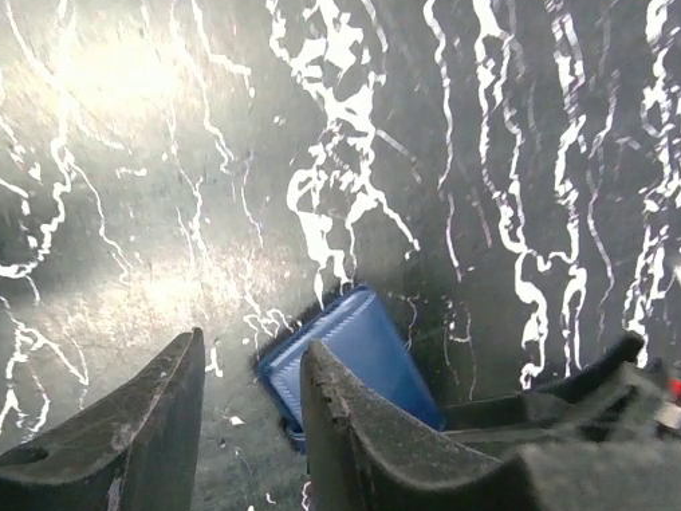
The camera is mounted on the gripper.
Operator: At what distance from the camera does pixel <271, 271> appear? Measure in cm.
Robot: 29.5
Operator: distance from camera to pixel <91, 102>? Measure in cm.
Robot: 23.8
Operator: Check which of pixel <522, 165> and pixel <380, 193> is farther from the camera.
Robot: pixel <522, 165>
